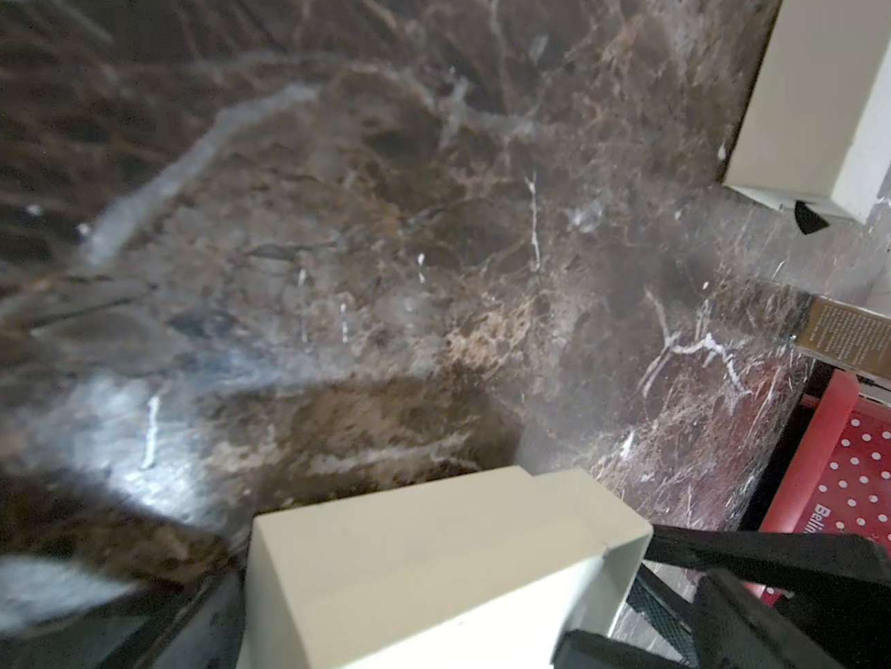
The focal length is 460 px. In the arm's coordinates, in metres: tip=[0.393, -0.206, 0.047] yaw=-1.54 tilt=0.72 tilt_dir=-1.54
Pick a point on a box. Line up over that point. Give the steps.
Box: pixel (416, 601)
Spot straight below the gripper: (463, 596)
Gap right in the picture ≈ -0.011 m
Gap up in the picture ≈ 0.006 m
Picture right, in the arm's axes = (cos(yaw), sin(yaw)) = (cos(-1.54), sin(-1.54)) = (0.031, -1.000)
Picture up, in the arm's axes = (-sin(yaw), cos(yaw)) = (1.000, 0.031)
Move = gap right × picture right + gap up × picture up = -0.011 × (0.031, -1.000) + 0.006 × (1.000, 0.031) = (0.006, 0.011) m
Goal = tip + move = (0.393, -0.206) + (0.006, 0.011) = (0.399, -0.195) m
Distance to move = √(0.006² + 0.011²) = 0.013 m
Lined up before the move (within 0.02 m)? 0.013 < 0.02, so yes
